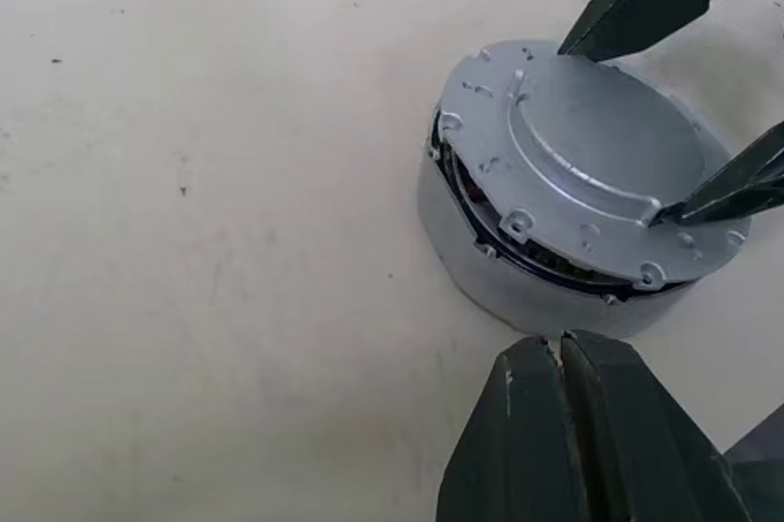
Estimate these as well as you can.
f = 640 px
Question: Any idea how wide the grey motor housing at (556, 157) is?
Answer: 7.8 centimeters.

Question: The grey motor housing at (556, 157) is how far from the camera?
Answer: 16.0 centimeters.

